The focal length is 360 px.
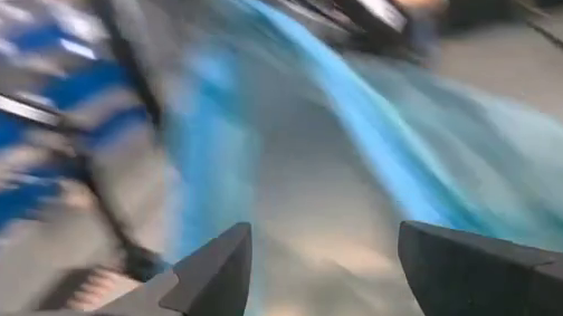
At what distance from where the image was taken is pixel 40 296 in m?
2.51

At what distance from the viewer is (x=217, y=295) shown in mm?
76

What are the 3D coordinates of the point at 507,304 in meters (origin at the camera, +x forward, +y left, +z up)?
(0.058, -0.038, -0.025)

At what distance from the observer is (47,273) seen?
275.8 centimetres

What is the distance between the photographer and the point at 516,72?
119.86 inches

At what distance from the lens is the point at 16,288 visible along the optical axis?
270.9 cm

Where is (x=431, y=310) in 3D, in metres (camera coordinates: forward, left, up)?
(0.081, -0.035, -0.036)

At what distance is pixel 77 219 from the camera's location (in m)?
3.40

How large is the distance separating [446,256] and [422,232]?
0.01 m

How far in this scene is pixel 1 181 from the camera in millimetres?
3140

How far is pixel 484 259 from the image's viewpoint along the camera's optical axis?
0.221ft

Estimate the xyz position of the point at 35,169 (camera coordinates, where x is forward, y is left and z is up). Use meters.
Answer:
(3.393, 2.294, -0.107)

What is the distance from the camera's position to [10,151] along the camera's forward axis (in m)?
3.24
